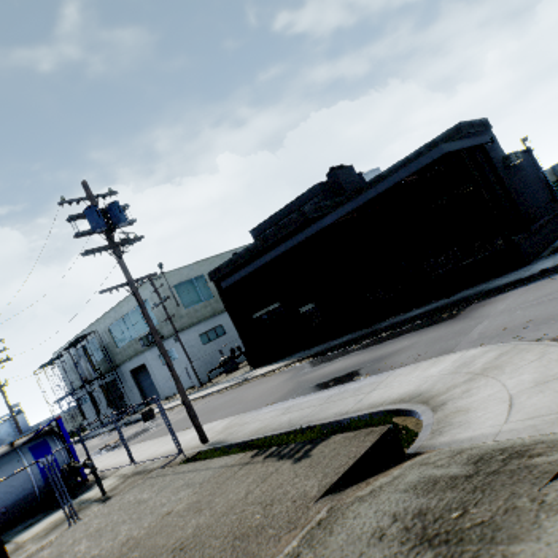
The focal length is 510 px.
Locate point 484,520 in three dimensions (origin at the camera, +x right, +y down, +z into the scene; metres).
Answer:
(1.80, 2.12, 4.58)

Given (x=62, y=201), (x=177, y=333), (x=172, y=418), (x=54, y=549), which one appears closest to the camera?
(x=54, y=549)

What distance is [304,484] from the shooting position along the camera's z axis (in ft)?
24.7

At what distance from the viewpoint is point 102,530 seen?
10493 millimetres

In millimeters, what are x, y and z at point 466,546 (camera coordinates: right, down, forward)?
(1560, 2227, 4347)

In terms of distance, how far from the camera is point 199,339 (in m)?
43.6

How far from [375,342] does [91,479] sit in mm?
13407

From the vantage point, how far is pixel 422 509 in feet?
17.3

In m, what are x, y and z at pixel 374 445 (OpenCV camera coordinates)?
(1.44, 2.54, 7.84)

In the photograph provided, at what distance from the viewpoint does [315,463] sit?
8191 mm

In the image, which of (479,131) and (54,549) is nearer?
(54,549)

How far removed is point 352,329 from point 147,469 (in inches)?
541

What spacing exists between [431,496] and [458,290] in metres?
19.2

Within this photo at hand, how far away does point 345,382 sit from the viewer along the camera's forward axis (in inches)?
666

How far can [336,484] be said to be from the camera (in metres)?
7.10

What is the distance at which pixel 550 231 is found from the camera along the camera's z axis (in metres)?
24.3

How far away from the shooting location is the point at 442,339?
1617 cm

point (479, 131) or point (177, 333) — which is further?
point (177, 333)

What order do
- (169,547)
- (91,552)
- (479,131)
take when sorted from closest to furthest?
(169,547) < (91,552) < (479,131)

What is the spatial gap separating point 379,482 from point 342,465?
85 cm

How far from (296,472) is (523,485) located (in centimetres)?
404

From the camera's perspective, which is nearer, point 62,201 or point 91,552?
point 91,552

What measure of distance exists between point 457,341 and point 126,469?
13234 mm
